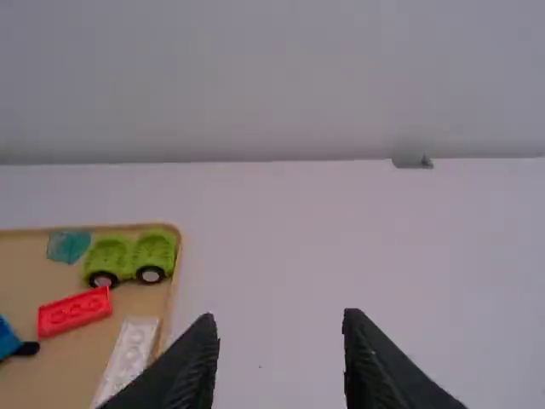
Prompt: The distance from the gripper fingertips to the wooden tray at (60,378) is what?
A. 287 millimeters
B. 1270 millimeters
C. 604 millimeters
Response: A

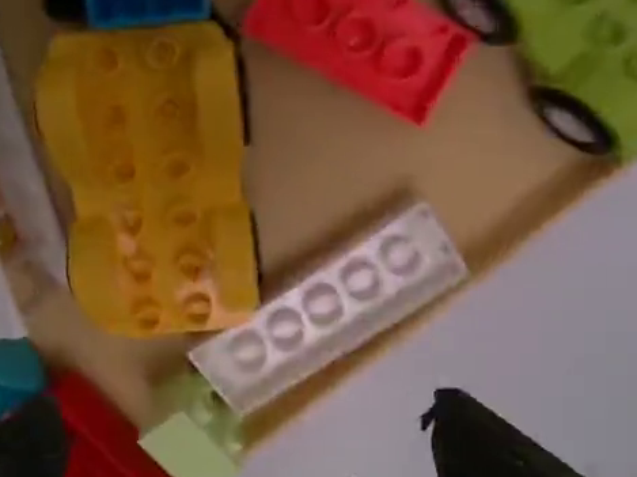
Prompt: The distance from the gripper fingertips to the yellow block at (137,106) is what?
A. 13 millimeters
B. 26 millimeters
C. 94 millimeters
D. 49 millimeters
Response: C

